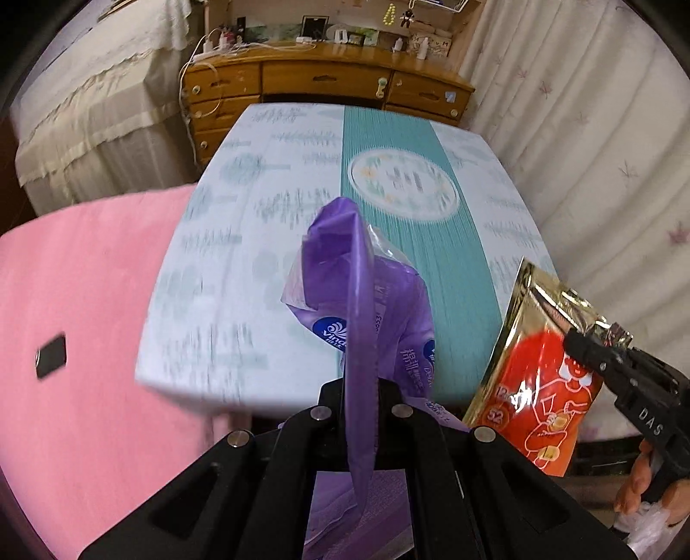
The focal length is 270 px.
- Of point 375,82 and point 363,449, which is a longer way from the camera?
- Point 375,82
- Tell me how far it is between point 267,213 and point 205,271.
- 123 mm
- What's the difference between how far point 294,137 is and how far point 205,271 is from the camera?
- 167 mm
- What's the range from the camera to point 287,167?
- 411 mm
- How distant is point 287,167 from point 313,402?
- 374 mm
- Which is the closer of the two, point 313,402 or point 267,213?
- Point 313,402
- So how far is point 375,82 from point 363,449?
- 1176 mm
